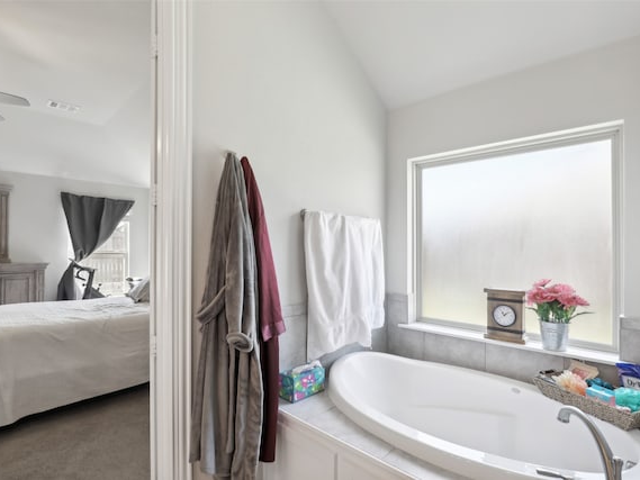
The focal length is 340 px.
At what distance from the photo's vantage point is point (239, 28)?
1.63 m

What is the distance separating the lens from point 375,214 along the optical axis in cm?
242

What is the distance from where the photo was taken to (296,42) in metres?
1.89

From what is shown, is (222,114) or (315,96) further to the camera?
(315,96)

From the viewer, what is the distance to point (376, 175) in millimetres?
2439

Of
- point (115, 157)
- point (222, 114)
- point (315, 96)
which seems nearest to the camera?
point (222, 114)

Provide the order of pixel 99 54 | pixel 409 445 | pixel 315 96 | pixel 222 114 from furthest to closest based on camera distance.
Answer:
1. pixel 99 54
2. pixel 315 96
3. pixel 222 114
4. pixel 409 445

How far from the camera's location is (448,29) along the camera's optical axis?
1.93 metres

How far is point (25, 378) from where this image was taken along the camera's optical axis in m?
2.49

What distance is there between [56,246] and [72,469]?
3.92 meters

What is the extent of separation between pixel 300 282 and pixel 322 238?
271 millimetres

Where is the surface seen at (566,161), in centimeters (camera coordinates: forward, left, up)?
(192, -143, 46)

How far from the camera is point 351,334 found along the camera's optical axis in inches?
80.7

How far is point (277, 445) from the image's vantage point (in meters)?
1.52

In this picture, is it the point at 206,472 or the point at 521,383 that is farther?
the point at 521,383

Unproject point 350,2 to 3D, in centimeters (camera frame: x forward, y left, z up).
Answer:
(200, -18, 141)

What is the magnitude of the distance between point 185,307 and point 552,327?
1849mm

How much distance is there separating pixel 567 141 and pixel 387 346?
174 cm

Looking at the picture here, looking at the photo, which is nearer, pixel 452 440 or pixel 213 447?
pixel 213 447

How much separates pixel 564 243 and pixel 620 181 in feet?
1.34

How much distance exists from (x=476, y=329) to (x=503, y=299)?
32 centimetres

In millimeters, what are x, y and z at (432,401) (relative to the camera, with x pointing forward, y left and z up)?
(1968, -663, -953)

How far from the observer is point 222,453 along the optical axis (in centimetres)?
133
